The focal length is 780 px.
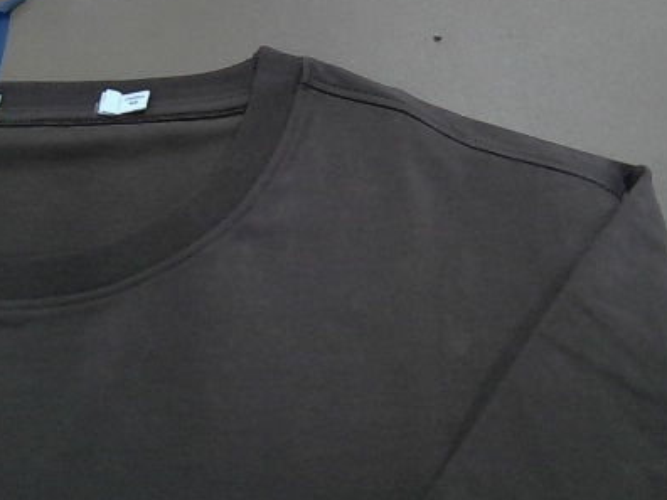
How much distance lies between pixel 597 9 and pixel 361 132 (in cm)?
12.3

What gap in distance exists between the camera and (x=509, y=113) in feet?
1.006

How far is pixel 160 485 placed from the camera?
0.233 meters

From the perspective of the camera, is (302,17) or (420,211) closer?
(420,211)

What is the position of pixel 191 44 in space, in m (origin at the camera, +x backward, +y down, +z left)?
(-0.324, -0.086, 0.060)

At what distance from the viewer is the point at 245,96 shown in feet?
1.014

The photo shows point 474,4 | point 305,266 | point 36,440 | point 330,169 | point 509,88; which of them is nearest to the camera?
point 36,440

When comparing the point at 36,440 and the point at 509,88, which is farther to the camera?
the point at 509,88

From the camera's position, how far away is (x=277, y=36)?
32.7 cm

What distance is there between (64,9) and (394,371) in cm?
21.5

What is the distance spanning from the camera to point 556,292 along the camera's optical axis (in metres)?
0.266

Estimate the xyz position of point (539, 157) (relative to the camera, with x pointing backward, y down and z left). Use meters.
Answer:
(-0.295, -0.035, -0.078)

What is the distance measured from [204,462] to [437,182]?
0.129 metres

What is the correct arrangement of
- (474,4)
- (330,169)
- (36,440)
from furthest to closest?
1. (474,4)
2. (330,169)
3. (36,440)

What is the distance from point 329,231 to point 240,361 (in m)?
0.057

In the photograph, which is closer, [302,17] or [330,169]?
[330,169]

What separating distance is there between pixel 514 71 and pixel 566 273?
0.094m

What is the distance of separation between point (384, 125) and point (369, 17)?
0.195 ft

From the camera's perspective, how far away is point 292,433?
241mm

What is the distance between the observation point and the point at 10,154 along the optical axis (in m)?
0.295

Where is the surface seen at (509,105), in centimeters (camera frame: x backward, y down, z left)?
(-30.8, -5.7, -7.0)

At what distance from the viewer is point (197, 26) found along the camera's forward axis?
1.081 feet

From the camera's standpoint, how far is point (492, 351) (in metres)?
0.255
